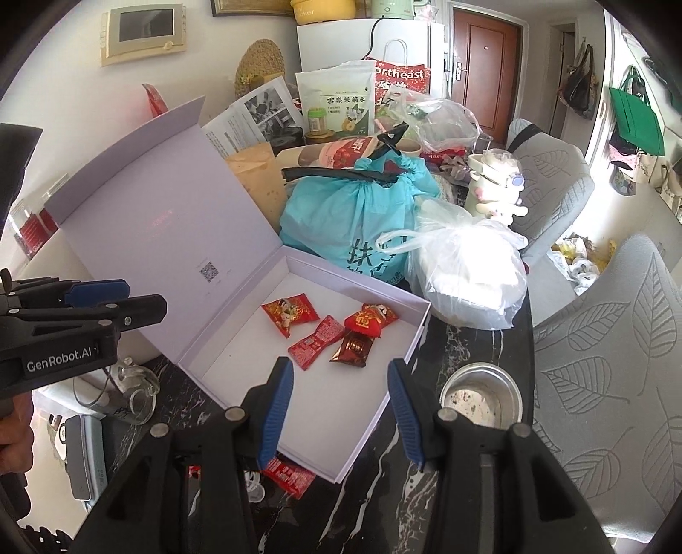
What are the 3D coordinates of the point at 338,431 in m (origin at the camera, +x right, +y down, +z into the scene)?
(-0.001, 0.169, 0.270)

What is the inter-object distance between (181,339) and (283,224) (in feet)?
0.669

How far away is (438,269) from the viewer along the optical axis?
298 millimetres

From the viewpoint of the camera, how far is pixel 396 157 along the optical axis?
1.114 ft

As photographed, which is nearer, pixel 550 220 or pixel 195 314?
pixel 195 314

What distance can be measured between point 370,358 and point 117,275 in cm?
32.5

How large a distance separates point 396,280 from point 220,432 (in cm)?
33.4

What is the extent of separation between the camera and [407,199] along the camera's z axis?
0.321 m

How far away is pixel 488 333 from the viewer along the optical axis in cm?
34.7

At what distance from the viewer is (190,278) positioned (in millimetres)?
282

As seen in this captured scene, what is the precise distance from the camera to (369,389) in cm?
30.5

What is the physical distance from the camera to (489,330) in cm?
33.2

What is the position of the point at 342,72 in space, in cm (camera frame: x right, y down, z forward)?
(0.7, -46.0, 43.5)

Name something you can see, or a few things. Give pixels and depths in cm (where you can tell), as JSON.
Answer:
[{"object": "teal bag", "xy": [358, 222], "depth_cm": 30.6}, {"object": "metal bowl", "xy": [482, 399], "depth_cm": 27.7}, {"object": "red cartoon packet", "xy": [290, 314], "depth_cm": 34.5}, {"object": "red-gold packet", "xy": [370, 318], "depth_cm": 32.5}, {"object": "glass mug", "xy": [124, 384]}, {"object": "red flat packet", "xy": [316, 341], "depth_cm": 33.9}]

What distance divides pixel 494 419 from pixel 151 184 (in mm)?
504

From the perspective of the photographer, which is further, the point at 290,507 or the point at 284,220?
the point at 284,220

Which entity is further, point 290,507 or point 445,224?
point 445,224

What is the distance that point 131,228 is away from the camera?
22.3 centimetres
